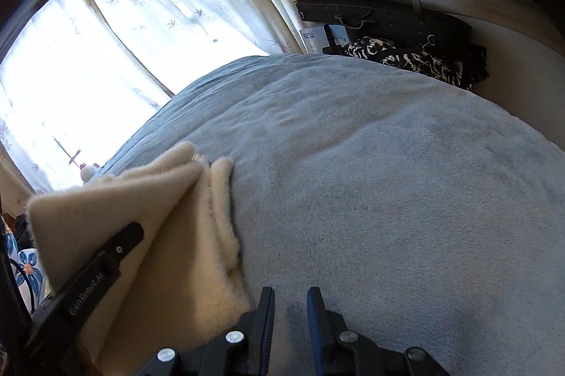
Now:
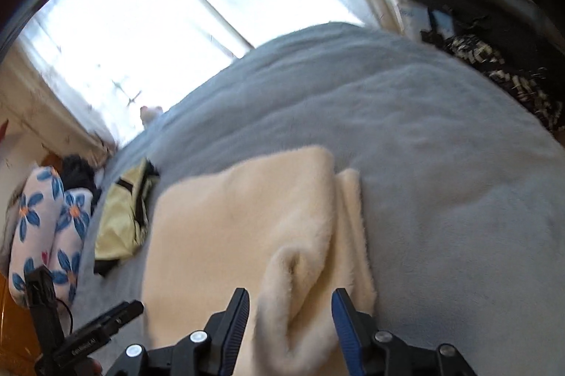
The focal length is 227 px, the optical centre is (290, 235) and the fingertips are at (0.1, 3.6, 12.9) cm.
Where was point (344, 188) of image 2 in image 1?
[212, 173]
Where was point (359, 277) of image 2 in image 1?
[220, 242]
